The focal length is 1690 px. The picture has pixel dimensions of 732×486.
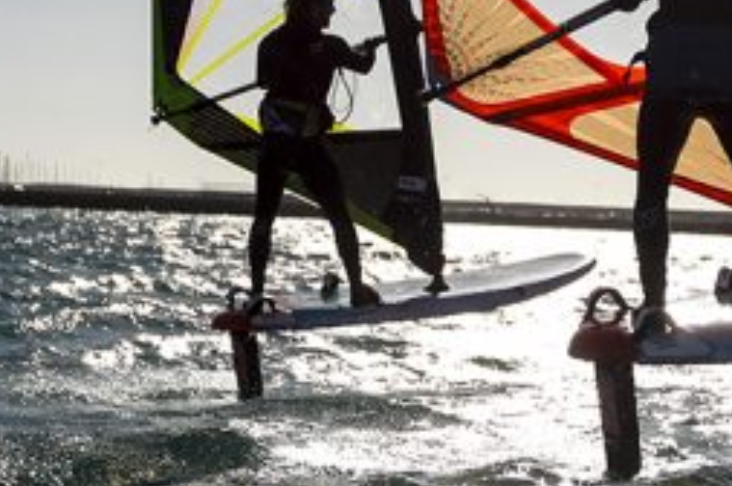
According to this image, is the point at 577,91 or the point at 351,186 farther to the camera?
the point at 351,186

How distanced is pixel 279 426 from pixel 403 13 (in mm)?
3621

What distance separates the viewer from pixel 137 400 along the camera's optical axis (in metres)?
11.5

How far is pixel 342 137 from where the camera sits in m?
12.3

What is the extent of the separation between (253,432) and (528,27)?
2.94 meters

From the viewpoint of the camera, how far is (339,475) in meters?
8.21

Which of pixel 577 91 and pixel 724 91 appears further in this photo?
pixel 577 91

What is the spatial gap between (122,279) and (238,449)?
18.2 metres

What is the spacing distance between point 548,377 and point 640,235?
23.0 ft

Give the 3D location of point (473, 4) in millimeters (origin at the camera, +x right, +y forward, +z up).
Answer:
(526, 8306, 1182)

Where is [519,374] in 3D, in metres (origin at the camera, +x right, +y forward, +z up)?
(1.26, 13.94, -1.08)

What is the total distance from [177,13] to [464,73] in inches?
199

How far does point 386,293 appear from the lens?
35.7 ft

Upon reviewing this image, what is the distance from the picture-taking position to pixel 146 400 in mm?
11489

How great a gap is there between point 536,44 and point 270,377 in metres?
5.86

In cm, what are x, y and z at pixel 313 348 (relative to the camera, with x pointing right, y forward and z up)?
(-45, 1512, -92)

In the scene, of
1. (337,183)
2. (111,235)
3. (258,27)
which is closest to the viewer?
(337,183)

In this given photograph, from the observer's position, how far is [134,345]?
15.8 metres

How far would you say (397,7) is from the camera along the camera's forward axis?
1214 centimetres

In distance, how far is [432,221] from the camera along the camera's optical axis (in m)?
11.1

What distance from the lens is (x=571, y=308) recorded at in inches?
1068

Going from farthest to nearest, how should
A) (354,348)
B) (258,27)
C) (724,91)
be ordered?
(354,348) > (258,27) > (724,91)

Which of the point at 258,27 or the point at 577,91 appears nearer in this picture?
the point at 577,91
